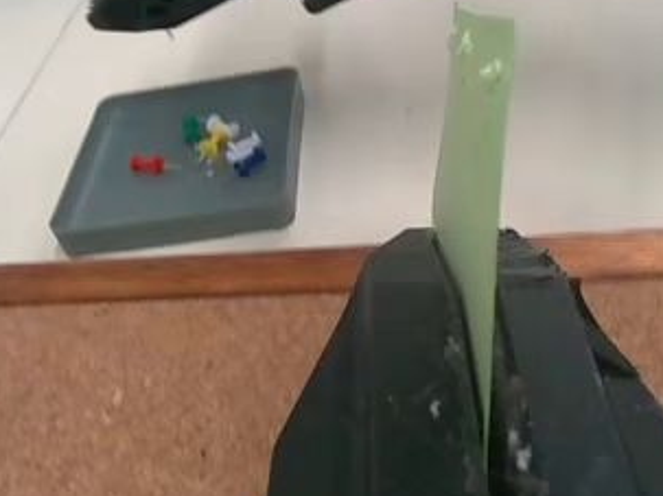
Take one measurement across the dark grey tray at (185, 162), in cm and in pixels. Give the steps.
Actual size ≈ 9.2 cm
Opposite edges: (66, 181), (297, 145)
Size in pixels = sqrt((297 - 66)^2 + (181 - 145)^2) = 234 px
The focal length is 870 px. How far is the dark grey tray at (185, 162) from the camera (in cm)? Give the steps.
Depth = focal length * actual size / size in pixels = 870 * 9.2 / 234 = 34.2 cm
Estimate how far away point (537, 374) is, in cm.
6.7
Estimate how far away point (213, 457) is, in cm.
22.2
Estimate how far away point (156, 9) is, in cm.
30.6
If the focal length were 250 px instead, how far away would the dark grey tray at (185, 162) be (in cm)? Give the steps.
Depth = focal length * actual size / size in pixels = 250 * 9.2 / 234 = 9.8 cm
